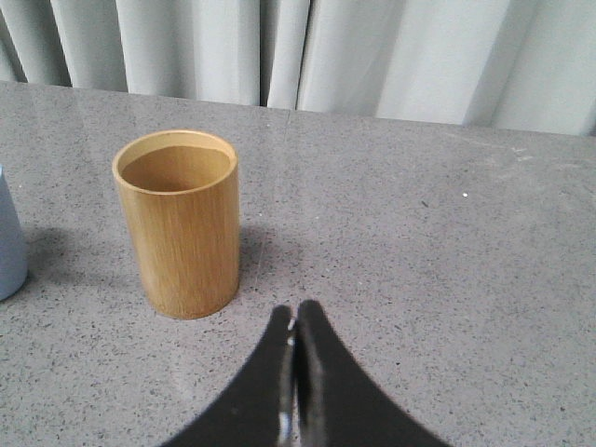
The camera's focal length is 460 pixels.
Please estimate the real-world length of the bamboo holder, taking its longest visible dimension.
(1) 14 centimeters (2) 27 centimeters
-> 1
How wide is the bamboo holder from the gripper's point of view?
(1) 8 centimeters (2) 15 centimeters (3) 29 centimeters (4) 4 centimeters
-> 1
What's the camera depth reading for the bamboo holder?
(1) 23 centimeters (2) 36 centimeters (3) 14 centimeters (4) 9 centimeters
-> 2
